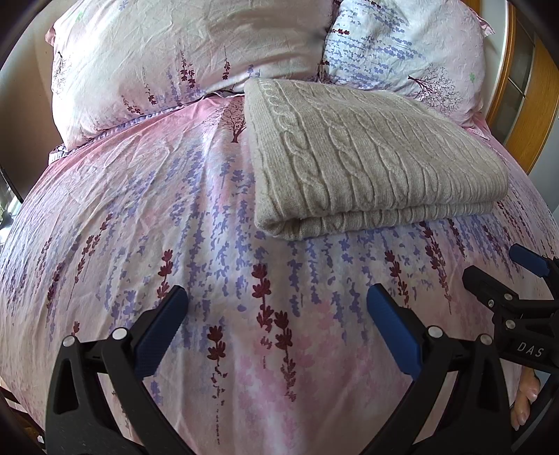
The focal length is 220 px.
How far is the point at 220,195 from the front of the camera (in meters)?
0.150

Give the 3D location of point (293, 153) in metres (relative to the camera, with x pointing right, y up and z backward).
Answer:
(0.009, 0.043, -0.118)

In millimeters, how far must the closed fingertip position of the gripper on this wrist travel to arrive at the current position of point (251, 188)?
74

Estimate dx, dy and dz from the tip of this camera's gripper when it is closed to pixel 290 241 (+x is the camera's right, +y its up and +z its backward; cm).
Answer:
(0.8, 2.7, -0.2)

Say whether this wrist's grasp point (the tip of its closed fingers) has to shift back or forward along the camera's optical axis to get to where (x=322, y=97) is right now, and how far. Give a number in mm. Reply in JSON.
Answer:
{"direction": "forward", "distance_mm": 30}

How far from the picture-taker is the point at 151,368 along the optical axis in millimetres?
61

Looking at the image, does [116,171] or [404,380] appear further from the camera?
[116,171]

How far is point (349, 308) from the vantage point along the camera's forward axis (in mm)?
108

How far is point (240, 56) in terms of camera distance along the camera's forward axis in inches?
8.90

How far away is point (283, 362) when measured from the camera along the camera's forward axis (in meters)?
0.087

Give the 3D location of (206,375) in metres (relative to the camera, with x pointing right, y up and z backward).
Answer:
(-0.037, -0.075, -0.087)

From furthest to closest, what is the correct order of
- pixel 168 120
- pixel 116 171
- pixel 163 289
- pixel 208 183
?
pixel 168 120 → pixel 116 171 → pixel 208 183 → pixel 163 289

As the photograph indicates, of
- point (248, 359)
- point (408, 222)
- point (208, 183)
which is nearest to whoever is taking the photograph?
point (248, 359)

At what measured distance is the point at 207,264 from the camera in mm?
126

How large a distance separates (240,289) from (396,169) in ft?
0.379

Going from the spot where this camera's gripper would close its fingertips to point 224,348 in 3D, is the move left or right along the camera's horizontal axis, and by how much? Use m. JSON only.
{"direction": "left", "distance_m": 0.028}

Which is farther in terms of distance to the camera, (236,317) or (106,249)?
(106,249)

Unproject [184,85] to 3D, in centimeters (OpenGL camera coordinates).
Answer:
(-13.7, 20.9, -24.2)

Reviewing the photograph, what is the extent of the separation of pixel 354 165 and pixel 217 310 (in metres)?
0.114

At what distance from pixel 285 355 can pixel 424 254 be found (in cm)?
11.8

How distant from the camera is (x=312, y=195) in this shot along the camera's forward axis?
0.111 m

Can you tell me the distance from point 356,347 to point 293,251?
2.64 inches

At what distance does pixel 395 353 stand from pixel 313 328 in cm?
4.4

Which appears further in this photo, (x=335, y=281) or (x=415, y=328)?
(x=335, y=281)

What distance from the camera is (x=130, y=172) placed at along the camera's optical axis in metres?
0.188

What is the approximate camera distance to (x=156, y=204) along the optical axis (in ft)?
0.520

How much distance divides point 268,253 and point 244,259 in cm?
1.5
